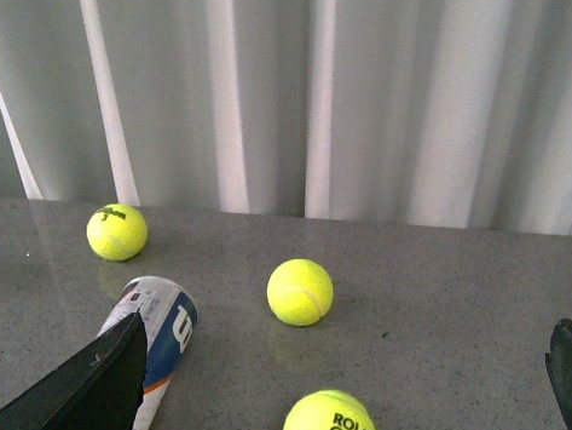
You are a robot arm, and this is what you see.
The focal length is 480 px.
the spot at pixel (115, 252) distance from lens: 57.2 cm
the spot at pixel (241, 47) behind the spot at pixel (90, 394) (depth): 50.2 cm
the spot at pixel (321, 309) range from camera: 47.4 cm
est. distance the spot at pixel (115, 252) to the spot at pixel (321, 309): 25.9 cm
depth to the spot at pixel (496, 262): 60.0 cm
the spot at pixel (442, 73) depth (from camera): 59.0 cm
